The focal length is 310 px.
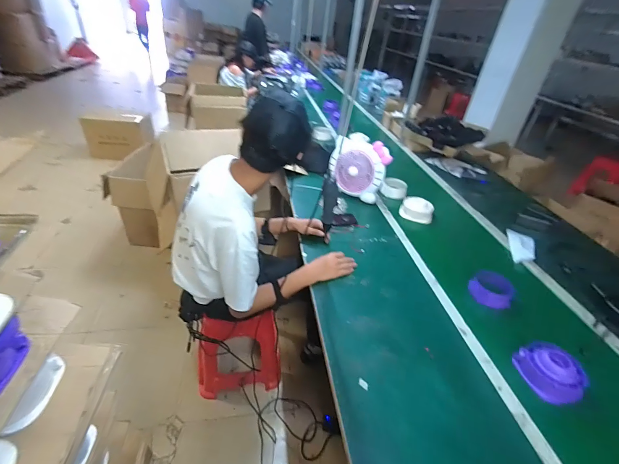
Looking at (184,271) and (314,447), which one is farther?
(314,447)

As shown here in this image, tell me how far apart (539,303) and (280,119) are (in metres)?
1.064

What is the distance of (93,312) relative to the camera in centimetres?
191.0

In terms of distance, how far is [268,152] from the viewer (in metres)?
0.840

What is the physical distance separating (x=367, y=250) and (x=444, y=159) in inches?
47.34

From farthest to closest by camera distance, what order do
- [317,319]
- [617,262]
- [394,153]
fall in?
[394,153]
[617,262]
[317,319]

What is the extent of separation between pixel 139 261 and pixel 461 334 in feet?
6.517

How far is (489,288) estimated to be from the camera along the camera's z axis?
1019 mm

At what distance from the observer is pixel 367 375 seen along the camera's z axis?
0.759 meters

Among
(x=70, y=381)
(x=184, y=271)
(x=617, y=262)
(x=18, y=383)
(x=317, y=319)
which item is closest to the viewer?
(x=18, y=383)

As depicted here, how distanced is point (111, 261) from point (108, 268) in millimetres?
53

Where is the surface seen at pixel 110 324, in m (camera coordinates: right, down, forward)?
(-1.220, 0.568, 1.902)

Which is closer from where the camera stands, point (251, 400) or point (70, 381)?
point (70, 381)

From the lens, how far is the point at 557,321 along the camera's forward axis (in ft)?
3.311

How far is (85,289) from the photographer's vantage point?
2.011m

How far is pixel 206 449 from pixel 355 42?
2.252 meters

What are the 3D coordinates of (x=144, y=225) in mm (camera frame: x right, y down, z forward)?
(-1129, -47, 2118)

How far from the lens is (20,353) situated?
0.496 metres

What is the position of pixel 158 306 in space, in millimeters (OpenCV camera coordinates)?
(-961, 477, 1974)

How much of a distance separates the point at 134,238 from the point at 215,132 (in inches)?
36.03

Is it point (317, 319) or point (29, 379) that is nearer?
point (29, 379)

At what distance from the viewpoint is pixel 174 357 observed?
1585mm

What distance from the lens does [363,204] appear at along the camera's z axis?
4.827 ft
